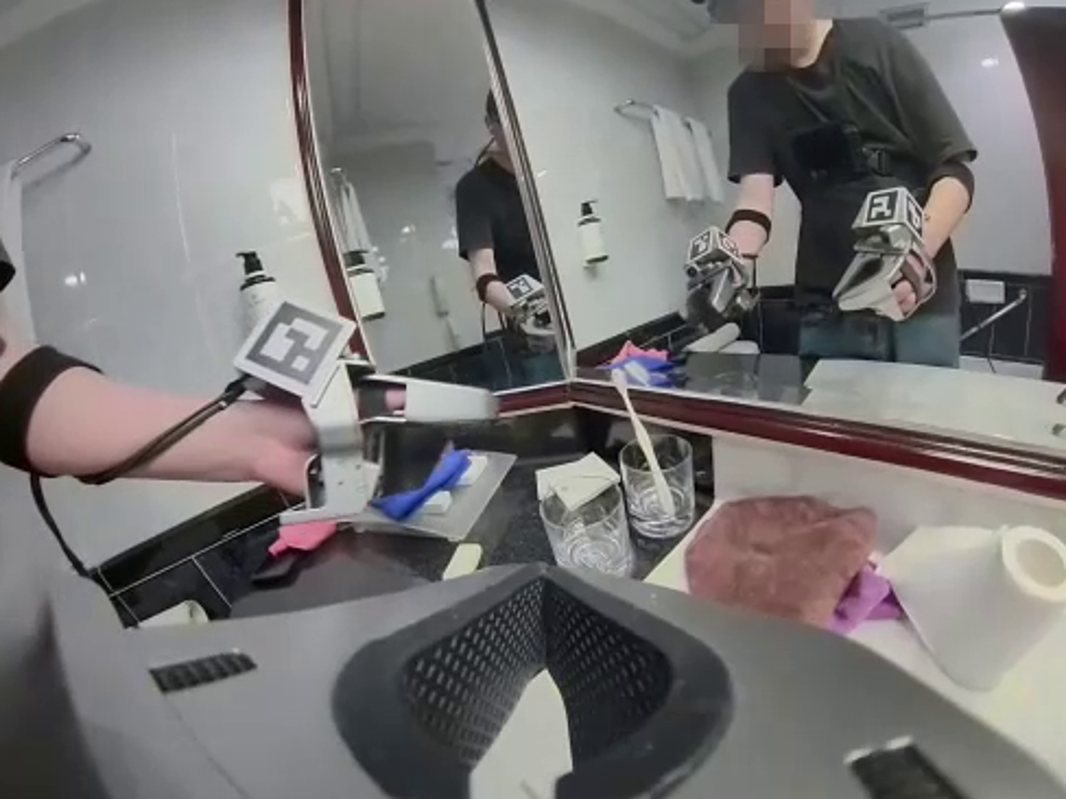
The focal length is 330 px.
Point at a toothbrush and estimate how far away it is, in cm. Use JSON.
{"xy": [617, 376], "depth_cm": 40.1}
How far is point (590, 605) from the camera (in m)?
0.079
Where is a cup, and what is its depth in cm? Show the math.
Position in the image: (649, 520)
Edges: (625, 491), (692, 485)
Size in pixels = sqrt((692 - 625)^2 + (491 - 485)^2) = 67 px
Actual size ≈ 7.2 cm
Distance from the camera = focal length * actual size / size in pixels = 330 * 7.2 / 67 = 35.5 cm
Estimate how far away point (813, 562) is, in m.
0.199
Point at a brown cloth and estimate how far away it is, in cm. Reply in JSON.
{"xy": [787, 555], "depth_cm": 22.2}
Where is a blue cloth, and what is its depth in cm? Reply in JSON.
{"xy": [403, 509], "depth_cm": 39.4}
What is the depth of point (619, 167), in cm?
91.9
